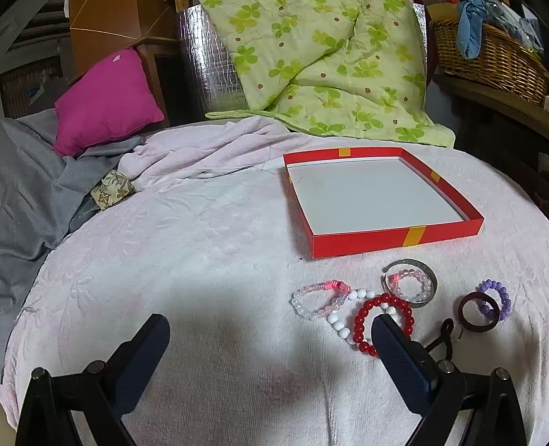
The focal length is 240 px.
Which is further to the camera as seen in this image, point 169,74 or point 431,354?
point 169,74

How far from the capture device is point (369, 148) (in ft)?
1.45

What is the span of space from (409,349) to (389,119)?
0.81m

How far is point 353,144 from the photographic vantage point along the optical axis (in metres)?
0.57

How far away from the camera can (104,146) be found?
56.8cm

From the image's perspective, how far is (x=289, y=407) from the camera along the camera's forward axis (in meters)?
0.14

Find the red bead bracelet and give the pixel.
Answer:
(359,319)

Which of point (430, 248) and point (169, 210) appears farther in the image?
point (169, 210)

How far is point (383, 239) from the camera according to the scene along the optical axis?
0.806 feet

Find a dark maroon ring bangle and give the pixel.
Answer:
(478, 311)

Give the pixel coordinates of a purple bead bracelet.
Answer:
(498, 298)

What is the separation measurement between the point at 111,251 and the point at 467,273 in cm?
51.0

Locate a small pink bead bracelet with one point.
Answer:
(412, 284)

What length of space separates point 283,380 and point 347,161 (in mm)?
399

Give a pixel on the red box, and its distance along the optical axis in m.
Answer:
(397, 242), 0.250 m

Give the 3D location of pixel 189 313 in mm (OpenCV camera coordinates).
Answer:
(-86, 90, 218)

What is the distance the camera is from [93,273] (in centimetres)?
28.2

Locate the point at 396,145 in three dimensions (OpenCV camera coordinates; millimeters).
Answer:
(329, -217, 562)

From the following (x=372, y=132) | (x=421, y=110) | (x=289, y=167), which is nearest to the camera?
(x=289, y=167)

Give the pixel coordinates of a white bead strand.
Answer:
[341, 323]

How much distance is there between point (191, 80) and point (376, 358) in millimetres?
1106

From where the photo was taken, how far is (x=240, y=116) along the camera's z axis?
2.179ft

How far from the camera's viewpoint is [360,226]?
288mm
